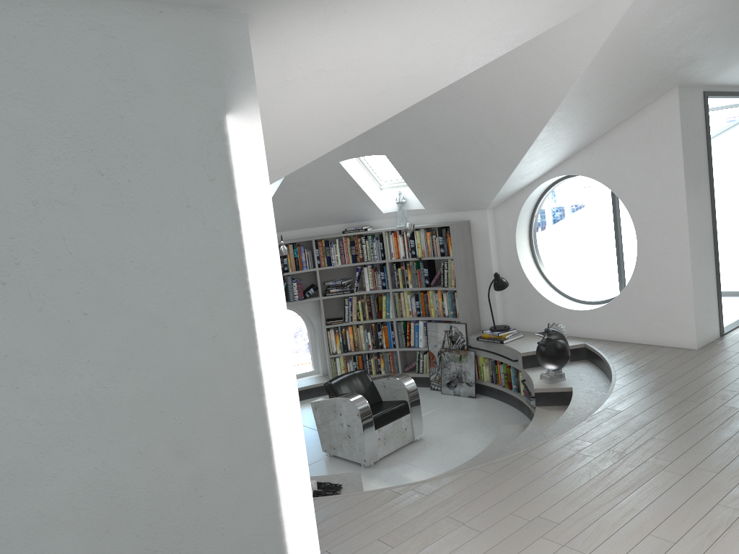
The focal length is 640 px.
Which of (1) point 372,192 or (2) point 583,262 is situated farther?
(2) point 583,262

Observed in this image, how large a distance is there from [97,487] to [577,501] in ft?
8.33

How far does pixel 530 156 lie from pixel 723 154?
24.9 metres

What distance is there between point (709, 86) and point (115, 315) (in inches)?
239

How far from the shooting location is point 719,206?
27053mm

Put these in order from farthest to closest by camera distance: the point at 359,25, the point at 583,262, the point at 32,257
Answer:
the point at 583,262, the point at 359,25, the point at 32,257

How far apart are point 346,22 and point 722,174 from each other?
28434mm

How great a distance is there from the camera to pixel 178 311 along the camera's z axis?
242 cm

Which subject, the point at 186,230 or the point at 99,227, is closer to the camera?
the point at 99,227

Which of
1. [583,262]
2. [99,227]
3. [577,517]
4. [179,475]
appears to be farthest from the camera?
[583,262]

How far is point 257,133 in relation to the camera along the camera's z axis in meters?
2.63

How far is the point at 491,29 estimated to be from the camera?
3509 mm

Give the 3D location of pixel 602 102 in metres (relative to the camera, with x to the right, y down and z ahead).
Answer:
(1.97, -1.32, 5.41)

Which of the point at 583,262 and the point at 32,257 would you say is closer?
the point at 32,257

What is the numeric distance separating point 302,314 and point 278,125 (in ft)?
17.3

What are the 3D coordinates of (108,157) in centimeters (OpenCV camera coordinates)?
(-92, -35, 225)

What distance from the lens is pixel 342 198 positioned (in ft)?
26.0

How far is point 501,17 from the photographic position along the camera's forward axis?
3422mm

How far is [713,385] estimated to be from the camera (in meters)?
5.05

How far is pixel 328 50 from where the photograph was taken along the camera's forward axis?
3085mm

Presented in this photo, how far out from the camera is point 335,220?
27.5 feet

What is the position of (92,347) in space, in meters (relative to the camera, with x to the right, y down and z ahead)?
(-0.96, 0.31, 2.22)

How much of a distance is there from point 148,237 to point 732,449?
3.66m
